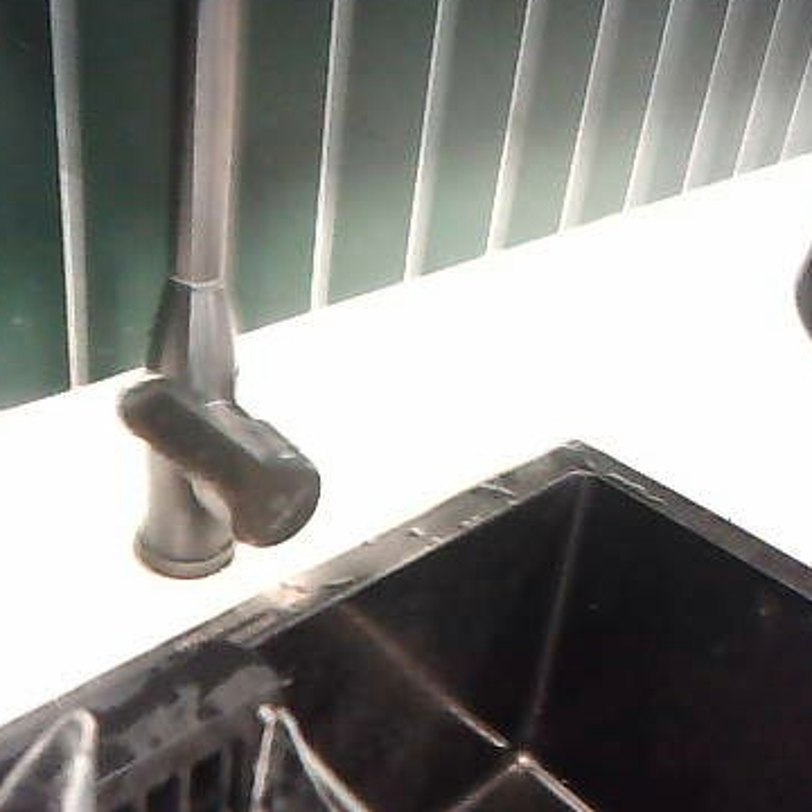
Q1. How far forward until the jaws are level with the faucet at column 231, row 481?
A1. 24.1 cm

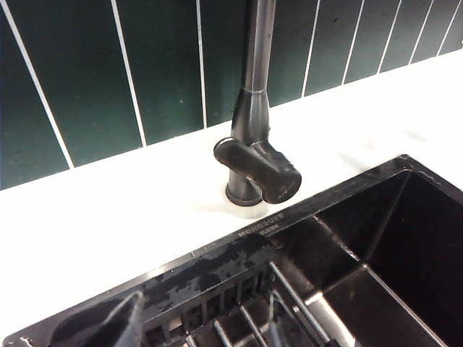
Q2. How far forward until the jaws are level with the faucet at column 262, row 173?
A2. 18.0 cm

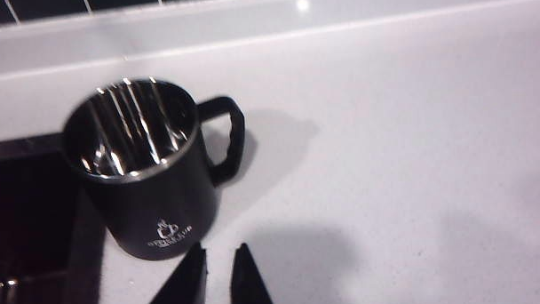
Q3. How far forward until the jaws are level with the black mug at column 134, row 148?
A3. 17.7 cm

